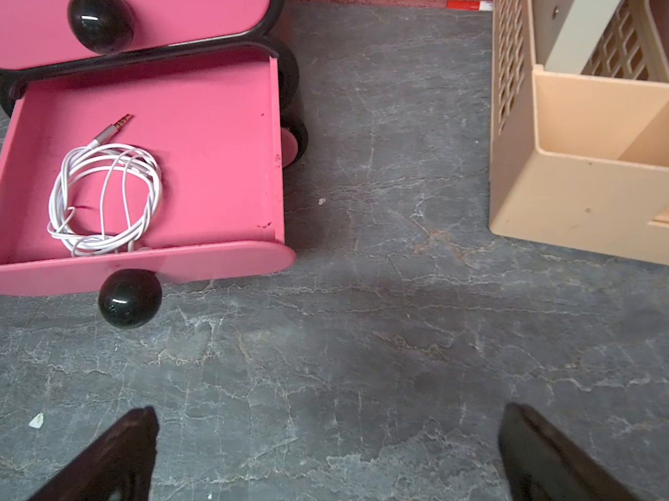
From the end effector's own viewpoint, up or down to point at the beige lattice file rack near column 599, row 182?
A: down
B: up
B
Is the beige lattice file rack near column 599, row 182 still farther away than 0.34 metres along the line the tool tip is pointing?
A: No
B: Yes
A
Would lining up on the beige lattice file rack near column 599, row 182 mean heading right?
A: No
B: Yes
B
